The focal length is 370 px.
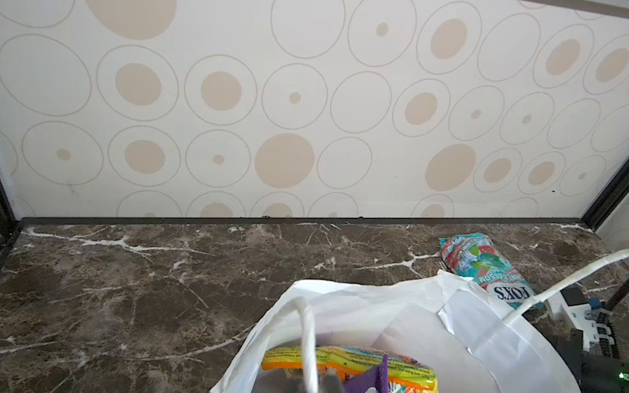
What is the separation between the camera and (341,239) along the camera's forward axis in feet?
2.154

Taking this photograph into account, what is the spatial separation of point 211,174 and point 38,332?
0.989ft

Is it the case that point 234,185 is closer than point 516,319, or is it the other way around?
point 516,319

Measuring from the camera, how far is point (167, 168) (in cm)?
58.9

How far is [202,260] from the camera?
1.846 ft

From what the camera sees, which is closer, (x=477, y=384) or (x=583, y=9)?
(x=477, y=384)

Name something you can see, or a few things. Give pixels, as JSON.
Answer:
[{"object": "white cord handle", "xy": [306, 342]}]

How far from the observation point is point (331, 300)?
0.804ft

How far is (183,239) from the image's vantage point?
0.586 metres

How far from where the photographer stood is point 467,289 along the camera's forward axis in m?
0.275

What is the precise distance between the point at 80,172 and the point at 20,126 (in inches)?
3.72

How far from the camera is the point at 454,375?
295mm

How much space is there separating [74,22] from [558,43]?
712mm

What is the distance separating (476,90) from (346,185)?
274mm

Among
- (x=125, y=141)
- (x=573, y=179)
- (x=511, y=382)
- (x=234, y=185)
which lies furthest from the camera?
(x=573, y=179)

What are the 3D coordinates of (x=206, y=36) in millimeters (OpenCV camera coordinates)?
(-145, -199, 484)

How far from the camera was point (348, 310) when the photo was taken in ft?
0.852

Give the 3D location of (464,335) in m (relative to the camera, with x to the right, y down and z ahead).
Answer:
(0.116, 0.101, 0.287)
